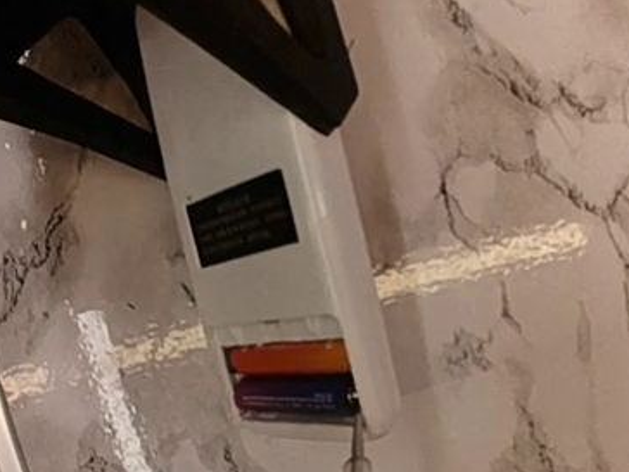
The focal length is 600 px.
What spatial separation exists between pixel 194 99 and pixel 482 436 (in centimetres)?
13.3

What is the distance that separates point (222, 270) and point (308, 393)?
38 millimetres

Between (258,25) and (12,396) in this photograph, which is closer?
(258,25)

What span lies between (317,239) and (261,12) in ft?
0.163

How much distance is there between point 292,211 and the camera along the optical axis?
13.3 cm

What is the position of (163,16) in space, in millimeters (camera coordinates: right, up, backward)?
(-27, 40, -101)

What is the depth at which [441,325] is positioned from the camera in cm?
18.0

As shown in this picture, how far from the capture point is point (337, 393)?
0.136 metres

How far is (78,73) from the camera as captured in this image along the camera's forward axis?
179mm

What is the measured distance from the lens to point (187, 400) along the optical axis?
6.77 inches

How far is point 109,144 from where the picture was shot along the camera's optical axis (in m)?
0.156

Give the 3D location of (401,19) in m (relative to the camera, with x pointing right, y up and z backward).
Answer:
(0.028, 0.072, -0.188)

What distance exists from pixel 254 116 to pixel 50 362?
100 mm

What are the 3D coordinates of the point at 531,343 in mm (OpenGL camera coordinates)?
(70, -34, -182)

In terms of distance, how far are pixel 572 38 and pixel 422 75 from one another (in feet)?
0.198

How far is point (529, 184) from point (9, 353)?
176mm

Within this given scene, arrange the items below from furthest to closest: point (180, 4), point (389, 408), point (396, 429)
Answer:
point (396, 429) → point (389, 408) → point (180, 4)

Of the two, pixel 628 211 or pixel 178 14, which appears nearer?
pixel 178 14

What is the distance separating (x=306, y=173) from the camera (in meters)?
0.130

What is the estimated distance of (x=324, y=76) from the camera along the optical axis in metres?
0.125

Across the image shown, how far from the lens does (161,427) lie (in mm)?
171

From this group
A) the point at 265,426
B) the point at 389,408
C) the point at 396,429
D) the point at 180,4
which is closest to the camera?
the point at 180,4

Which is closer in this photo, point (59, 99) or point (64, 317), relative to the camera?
point (59, 99)
